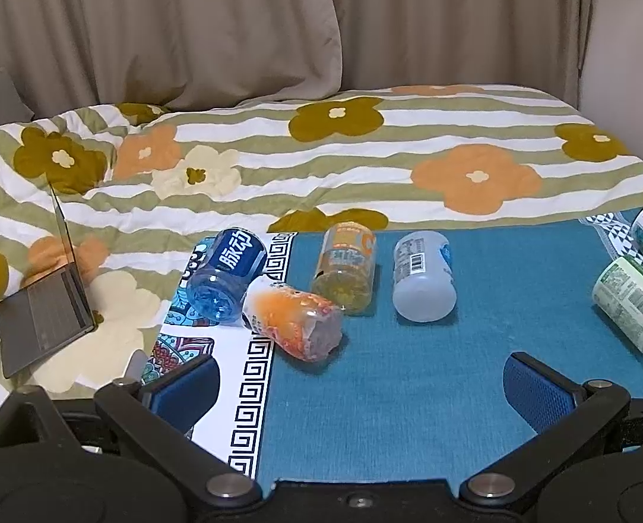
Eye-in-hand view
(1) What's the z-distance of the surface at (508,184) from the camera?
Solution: 88.9 centimeters
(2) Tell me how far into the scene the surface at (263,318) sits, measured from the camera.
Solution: 39.2 centimeters
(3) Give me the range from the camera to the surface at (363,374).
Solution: 38.5 centimeters
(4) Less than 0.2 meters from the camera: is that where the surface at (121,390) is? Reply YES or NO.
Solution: YES
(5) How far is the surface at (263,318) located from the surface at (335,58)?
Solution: 110.6 centimeters
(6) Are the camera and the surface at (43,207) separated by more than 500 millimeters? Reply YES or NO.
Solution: YES
